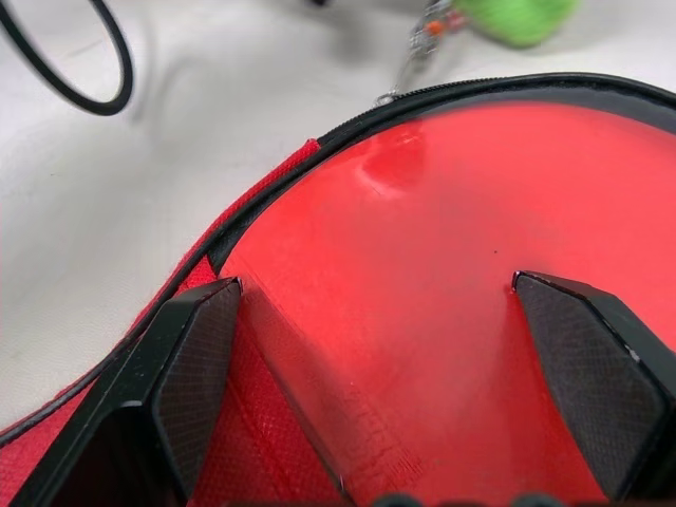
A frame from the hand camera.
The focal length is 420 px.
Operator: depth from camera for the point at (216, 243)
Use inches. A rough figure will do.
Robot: Around 5 in
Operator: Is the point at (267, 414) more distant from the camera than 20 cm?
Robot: No
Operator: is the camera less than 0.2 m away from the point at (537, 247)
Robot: Yes
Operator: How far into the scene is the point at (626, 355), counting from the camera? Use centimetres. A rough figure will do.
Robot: Around 7 cm
